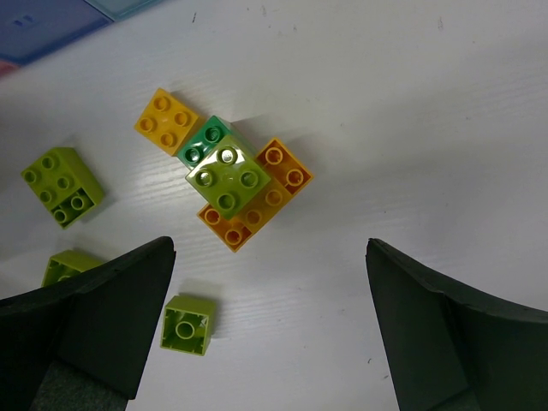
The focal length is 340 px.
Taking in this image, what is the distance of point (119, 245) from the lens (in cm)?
24.6

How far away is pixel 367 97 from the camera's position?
22.2cm

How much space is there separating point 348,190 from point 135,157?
151mm

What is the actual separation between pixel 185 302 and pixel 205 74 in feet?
0.522

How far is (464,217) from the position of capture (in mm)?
230

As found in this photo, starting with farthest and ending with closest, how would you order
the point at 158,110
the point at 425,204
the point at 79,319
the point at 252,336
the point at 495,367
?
the point at 252,336
the point at 425,204
the point at 158,110
the point at 79,319
the point at 495,367

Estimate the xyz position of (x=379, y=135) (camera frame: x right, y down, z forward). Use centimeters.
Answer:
(6.6, -4.5, 22.5)

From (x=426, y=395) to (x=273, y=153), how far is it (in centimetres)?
13.4

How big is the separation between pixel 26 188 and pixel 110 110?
0.088 meters

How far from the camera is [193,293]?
24.9 cm

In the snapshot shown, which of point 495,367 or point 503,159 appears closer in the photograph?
point 495,367

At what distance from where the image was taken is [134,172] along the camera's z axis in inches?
9.35

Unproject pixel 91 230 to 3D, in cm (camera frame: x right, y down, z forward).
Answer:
(-14.0, 2.0, 24.6)

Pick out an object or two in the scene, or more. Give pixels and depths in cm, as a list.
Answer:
- small lime cube (187,324): 23.9 cm

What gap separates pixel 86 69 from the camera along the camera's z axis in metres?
0.229

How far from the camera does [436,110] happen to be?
0.220 meters

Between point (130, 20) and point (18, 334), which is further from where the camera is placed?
point (130, 20)

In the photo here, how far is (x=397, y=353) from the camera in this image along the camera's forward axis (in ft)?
0.358
